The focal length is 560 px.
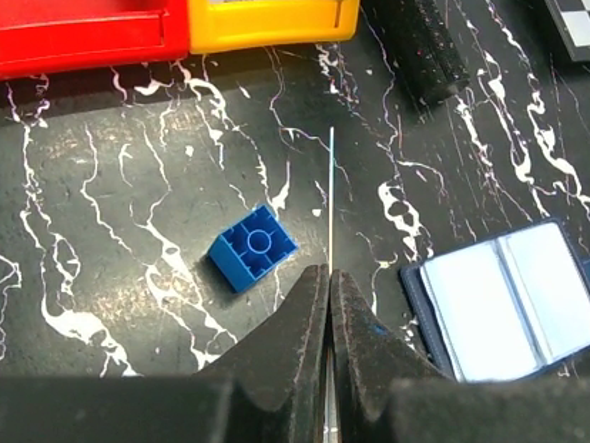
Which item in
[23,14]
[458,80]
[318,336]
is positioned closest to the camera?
[318,336]

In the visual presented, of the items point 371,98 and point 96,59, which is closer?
point 96,59

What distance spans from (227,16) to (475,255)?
23.1 centimetres

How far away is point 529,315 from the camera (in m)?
0.39

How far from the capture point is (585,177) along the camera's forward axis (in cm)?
46.4

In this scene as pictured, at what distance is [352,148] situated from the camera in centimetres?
39.5

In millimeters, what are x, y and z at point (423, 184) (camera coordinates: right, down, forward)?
(96, -27, 407)

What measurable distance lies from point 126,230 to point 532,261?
0.29 m

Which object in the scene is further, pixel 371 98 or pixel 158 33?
pixel 371 98

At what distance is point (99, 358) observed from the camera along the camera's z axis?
11.97 inches

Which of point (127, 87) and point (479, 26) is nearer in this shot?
point (127, 87)

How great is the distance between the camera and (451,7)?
1.549 ft

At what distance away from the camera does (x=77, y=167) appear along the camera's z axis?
0.33 metres

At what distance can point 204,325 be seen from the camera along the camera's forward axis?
0.33 meters

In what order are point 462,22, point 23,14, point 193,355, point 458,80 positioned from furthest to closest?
point 462,22
point 458,80
point 23,14
point 193,355

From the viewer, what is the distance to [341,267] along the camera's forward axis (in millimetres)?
365

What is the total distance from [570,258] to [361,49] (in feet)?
0.75

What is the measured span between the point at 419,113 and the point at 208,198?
18.1cm

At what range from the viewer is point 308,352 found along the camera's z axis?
0.09 metres

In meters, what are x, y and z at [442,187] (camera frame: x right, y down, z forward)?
(0.111, -0.026, 0.411)

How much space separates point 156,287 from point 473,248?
218 mm

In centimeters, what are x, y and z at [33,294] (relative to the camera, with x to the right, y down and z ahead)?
(-13.7, 3.8, 30.4)

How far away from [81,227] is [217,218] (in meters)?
0.08
